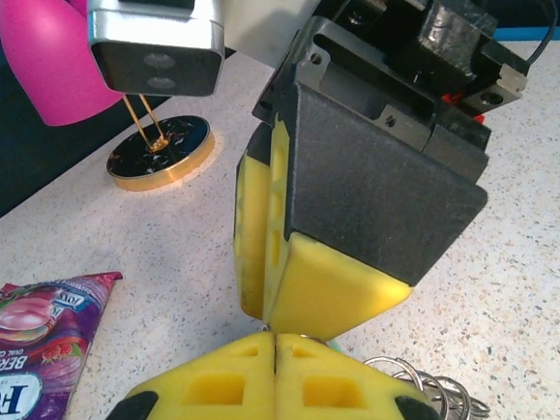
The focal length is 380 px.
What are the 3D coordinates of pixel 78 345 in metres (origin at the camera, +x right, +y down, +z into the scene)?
(-0.167, 0.113, 0.304)

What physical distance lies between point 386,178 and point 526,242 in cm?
26.5

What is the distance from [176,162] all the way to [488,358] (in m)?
0.393

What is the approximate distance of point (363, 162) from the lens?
0.300 ft

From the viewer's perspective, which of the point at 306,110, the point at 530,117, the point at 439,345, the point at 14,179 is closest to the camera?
the point at 306,110

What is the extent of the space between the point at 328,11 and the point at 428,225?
66mm

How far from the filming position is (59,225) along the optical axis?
1.560 ft

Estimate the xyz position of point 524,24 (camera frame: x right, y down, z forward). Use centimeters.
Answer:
(37.0, -28.0, 57.8)

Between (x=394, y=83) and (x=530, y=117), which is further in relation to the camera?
(x=530, y=117)

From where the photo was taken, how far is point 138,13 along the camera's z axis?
0.351ft

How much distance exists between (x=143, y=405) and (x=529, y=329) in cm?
26.8

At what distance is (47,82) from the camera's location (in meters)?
0.308

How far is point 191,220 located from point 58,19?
0.718 ft

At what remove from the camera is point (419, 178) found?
0.311 ft

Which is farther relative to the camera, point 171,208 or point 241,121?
point 241,121

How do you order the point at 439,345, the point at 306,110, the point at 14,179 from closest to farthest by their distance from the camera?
the point at 306,110 < the point at 439,345 < the point at 14,179

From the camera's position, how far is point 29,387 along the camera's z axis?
0.902ft

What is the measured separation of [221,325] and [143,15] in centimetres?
25.0

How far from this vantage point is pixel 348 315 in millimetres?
98

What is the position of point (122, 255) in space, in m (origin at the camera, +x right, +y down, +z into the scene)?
(-0.171, 0.050, 0.402)

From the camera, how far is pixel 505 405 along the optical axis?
21.9cm

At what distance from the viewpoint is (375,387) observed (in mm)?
66

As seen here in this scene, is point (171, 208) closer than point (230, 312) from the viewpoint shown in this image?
No
